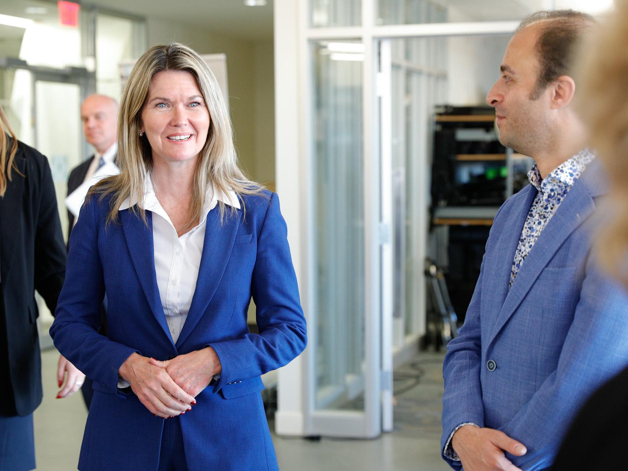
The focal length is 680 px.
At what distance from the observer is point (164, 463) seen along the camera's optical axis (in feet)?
5.19

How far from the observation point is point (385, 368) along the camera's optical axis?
444 centimetres

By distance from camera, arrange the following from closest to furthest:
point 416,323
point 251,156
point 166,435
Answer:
point 166,435 → point 416,323 → point 251,156

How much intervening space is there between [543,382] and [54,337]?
3.83 feet

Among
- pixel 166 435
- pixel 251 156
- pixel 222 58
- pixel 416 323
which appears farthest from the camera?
pixel 251 156

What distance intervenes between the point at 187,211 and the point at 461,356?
2.55 ft

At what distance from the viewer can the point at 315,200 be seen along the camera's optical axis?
4.43 metres

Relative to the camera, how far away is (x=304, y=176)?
4.33 m

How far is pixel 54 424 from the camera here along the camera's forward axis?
5.01 meters

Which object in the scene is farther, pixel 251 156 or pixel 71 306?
pixel 251 156

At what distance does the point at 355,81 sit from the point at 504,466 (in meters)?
3.34

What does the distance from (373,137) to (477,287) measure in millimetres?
2717

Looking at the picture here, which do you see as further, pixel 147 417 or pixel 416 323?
pixel 416 323

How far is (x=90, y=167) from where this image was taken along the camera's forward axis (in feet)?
13.2

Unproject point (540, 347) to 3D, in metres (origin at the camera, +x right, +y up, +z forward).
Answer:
(0.44, -0.22, 1.31)

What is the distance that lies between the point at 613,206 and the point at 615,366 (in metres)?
0.75

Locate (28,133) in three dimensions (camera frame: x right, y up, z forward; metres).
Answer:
(-3.16, 1.13, 7.53)

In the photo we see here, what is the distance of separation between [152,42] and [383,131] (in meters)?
6.14

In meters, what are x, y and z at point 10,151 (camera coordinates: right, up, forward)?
(-1.03, 0.28, 2.30)

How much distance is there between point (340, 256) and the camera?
4439 millimetres

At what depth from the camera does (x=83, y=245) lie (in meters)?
1.68

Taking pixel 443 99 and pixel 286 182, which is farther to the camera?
pixel 443 99

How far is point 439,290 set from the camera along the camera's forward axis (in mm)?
7092
